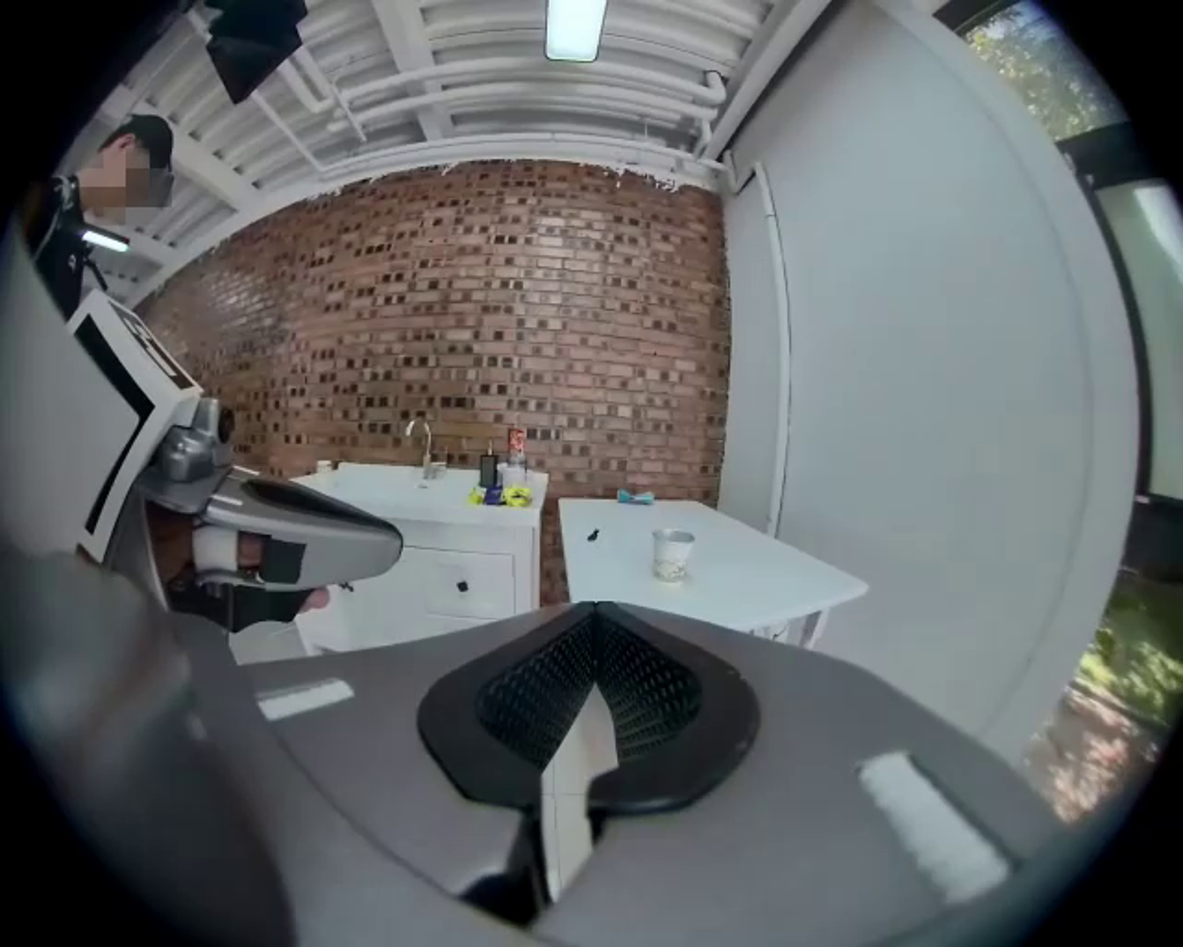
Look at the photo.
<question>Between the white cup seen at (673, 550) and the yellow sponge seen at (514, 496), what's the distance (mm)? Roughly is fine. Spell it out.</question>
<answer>Five hundred fourteen millimetres.</answer>
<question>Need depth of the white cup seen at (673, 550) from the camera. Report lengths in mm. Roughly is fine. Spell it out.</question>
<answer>Four hundred fifty-one millimetres.</answer>
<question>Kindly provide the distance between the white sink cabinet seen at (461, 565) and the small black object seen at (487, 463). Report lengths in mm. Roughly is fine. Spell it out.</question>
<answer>Four hundred forty-two millimetres.</answer>
